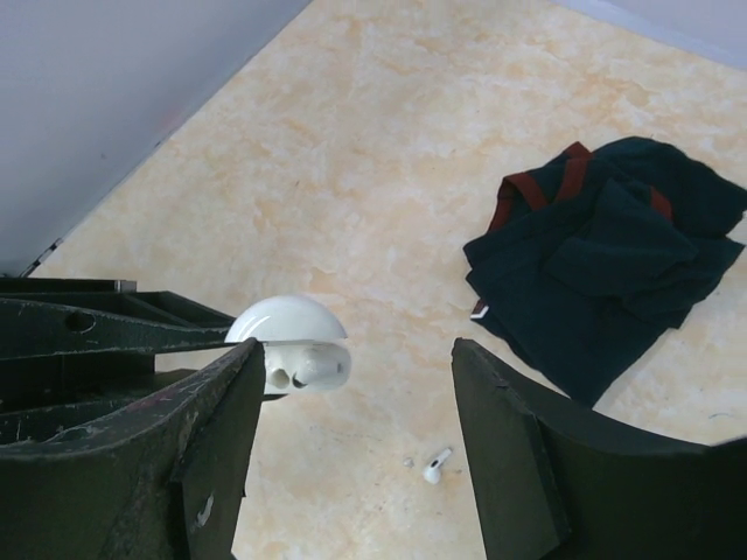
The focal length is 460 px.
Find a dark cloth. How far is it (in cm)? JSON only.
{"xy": [602, 245], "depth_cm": 36.4}
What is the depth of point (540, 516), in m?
0.08
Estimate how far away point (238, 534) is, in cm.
41.2
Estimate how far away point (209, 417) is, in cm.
9.5
